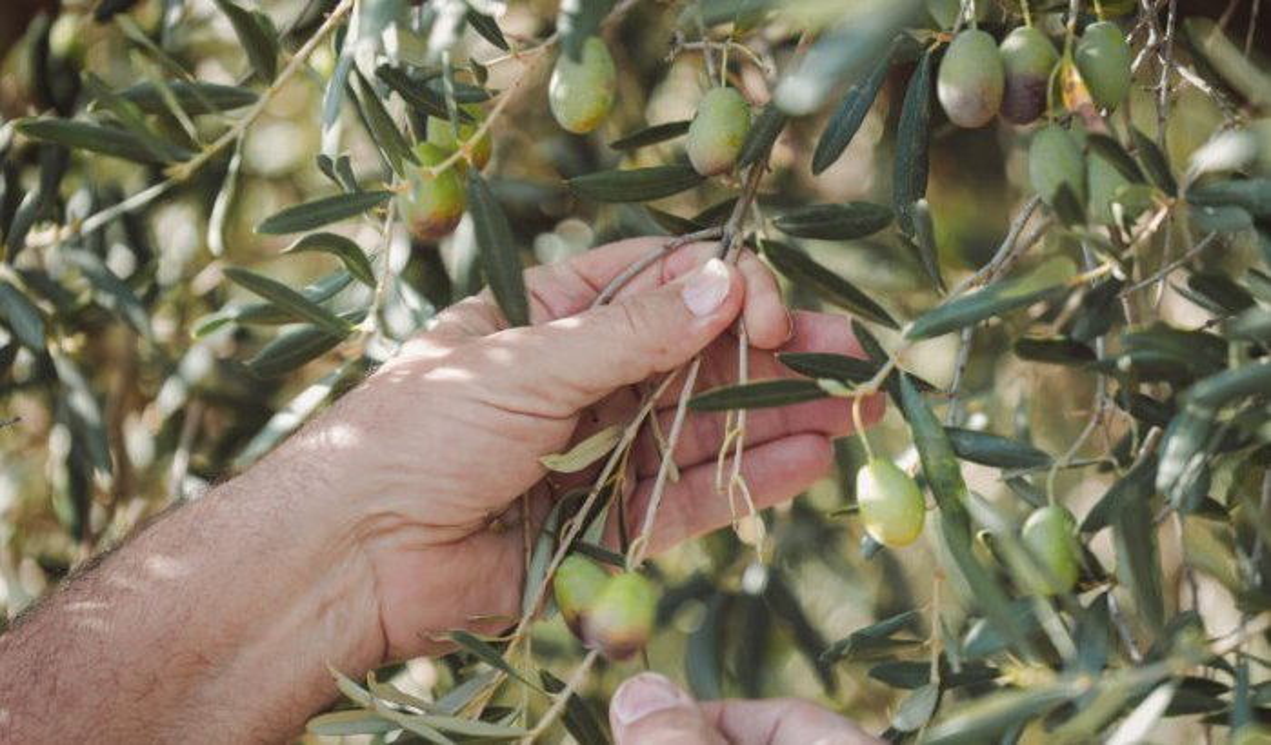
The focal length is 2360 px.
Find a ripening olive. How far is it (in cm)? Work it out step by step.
Pixel: (971, 79)
Endpoints: (968, 126), (975, 29)
Apparent size = sqrt((975 - 968)^2 + (126 - 29)^2) = 97 px
Physical size ≈ 2.4 cm
Depth = focal length * physical size / apparent size = 2360 * 2.4 / 97 = 58.4 cm
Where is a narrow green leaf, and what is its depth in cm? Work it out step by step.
Pixel: (913, 144)
Endpoints: (902, 231), (928, 51)
Apparent size = sqrt((928 - 902)^2 + (231 - 51)^2) = 182 px
Physical size ≈ 4.9 cm
Depth = focal length * physical size / apparent size = 2360 * 4.9 / 182 = 63.5 cm
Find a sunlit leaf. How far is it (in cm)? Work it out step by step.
Pixel: (497, 251)
Endpoints: (473, 173), (520, 324)
Apparent size = sqrt((520 - 473)^2 + (324 - 173)^2) = 158 px
Physical size ≈ 4.3 cm
Depth = focal length * physical size / apparent size = 2360 * 4.3 / 158 = 64.2 cm
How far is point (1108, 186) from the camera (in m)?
0.565
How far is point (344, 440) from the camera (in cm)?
69.1
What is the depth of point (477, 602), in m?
0.733
